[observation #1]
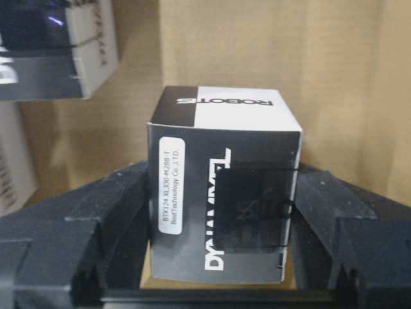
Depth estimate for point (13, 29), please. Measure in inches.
4.9
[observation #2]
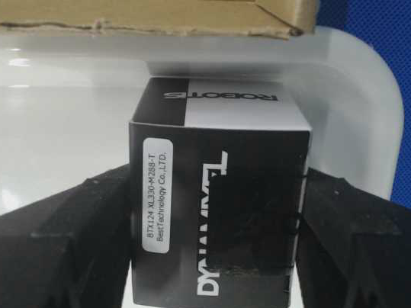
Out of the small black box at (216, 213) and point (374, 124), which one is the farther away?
point (374, 124)
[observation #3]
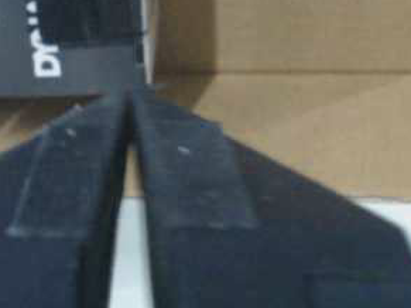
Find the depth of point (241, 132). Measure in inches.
10.2
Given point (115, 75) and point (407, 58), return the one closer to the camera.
point (115, 75)
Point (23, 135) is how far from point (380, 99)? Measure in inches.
4.1
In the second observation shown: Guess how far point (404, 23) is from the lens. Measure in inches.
6.9
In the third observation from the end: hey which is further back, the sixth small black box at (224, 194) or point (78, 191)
sixth small black box at (224, 194)
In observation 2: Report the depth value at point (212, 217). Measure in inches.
5.2
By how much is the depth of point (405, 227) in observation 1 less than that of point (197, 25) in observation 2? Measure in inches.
1.0
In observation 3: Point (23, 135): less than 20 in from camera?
Yes.
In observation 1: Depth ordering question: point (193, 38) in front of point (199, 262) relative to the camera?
No.
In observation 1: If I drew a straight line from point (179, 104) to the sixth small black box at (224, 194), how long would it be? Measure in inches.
1.5
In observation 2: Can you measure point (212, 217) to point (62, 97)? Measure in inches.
3.0
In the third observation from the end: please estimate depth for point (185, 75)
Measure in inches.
7.2
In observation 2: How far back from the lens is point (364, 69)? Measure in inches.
6.2
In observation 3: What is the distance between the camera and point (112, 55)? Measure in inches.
8.9
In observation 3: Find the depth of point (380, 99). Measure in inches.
10.9
